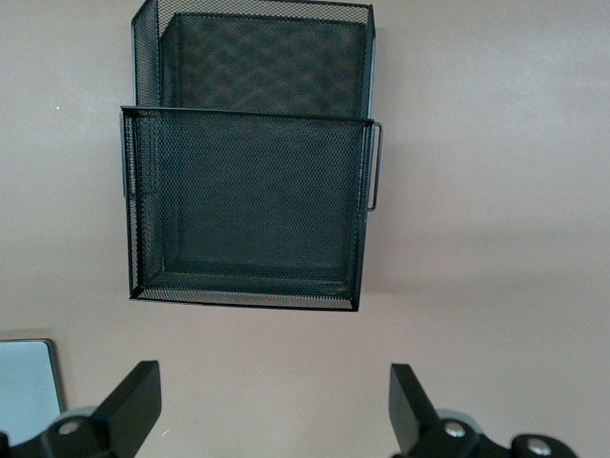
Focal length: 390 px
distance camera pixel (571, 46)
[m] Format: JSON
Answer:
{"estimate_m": 0.500}
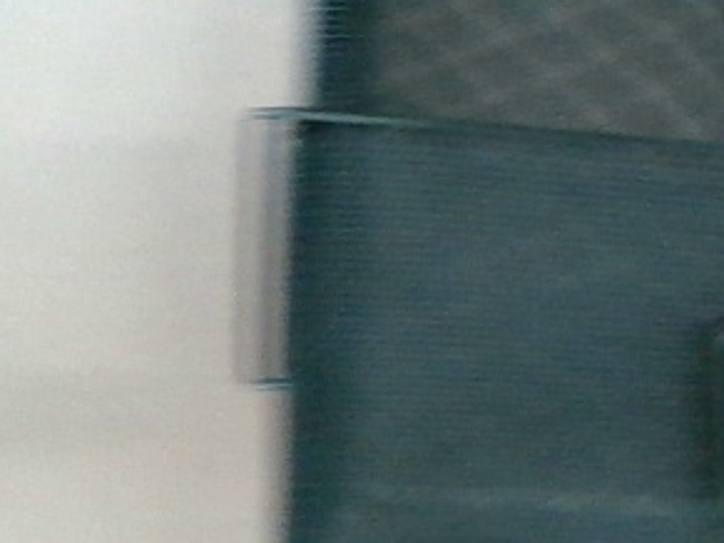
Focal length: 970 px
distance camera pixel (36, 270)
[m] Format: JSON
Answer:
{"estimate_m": 0.463}
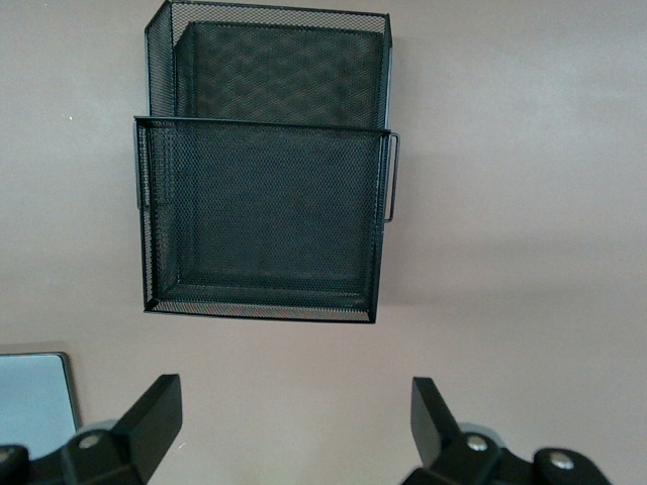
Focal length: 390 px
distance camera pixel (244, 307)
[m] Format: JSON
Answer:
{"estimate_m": 0.418}
